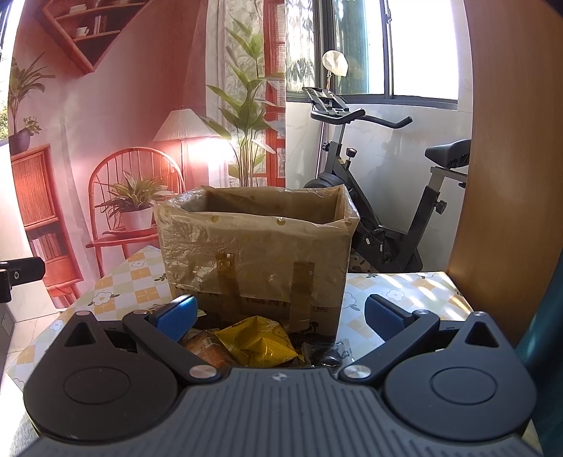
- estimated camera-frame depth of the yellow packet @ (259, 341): 12.4 in
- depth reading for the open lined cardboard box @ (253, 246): 13.7 in
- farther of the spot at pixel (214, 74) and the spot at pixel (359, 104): the spot at pixel (359, 104)
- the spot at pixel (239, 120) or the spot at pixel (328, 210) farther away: the spot at pixel (239, 120)
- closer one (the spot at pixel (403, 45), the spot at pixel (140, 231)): the spot at pixel (140, 231)
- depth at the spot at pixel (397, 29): 44.0 in
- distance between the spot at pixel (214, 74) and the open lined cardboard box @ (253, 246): 35.2 in
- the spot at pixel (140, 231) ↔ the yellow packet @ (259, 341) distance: 33.8 in
